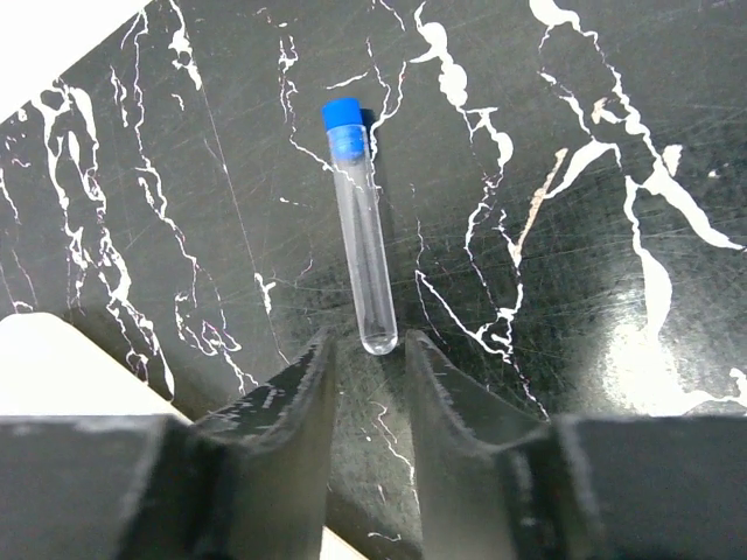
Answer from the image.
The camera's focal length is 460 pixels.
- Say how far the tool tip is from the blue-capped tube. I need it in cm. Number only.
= 5.0
